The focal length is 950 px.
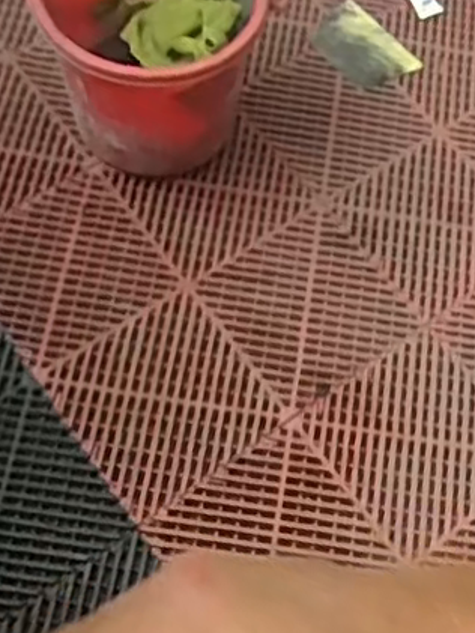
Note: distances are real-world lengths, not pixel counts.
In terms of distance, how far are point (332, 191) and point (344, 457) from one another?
351 millimetres

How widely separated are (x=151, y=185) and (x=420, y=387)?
42.0 centimetres

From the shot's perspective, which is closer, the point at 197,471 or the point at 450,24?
the point at 197,471

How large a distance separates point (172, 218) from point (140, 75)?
9.26 inches

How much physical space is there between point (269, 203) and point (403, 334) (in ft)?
0.790

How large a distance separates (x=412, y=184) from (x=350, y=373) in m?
0.282

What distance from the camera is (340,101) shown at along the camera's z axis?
1286mm

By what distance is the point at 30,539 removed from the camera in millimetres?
987

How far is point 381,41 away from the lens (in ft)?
4.313

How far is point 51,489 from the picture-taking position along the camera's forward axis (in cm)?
101.9

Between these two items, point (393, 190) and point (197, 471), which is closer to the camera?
point (197, 471)

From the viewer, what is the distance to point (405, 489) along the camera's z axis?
101.8 centimetres

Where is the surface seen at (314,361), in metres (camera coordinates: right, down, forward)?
(0.089, 0.052, 1.088)

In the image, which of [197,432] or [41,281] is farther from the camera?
[41,281]

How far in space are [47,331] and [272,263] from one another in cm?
27.6

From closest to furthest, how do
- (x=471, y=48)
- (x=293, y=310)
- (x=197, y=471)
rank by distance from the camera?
(x=197, y=471), (x=293, y=310), (x=471, y=48)

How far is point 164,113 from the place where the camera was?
103.5 centimetres

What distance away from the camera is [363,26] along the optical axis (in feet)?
4.361

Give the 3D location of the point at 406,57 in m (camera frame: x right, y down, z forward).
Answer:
(0.236, -0.362, 1.301)

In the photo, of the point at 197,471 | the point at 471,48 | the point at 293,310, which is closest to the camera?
the point at 197,471

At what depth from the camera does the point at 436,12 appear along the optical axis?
134.2 centimetres

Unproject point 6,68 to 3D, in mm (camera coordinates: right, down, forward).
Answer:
(-311, -336, 1301)

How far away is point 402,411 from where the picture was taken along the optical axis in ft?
3.470
